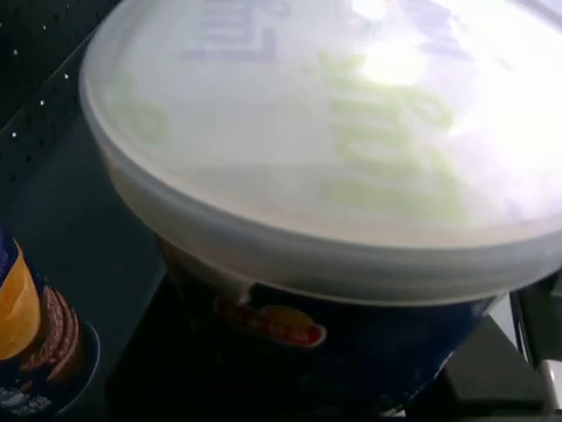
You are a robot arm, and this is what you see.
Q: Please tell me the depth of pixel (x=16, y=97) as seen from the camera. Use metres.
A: I'd estimate 0.341 metres.
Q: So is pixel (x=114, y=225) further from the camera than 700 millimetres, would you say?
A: no
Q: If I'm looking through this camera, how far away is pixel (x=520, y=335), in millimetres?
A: The depth is 429 millimetres.
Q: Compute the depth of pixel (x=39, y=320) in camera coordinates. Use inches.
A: Looks like 7.1 inches.
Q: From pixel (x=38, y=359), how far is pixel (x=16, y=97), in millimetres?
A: It comes to 263 millimetres.
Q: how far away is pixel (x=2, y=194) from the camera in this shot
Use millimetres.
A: It's roughly 325 millimetres from the lens.
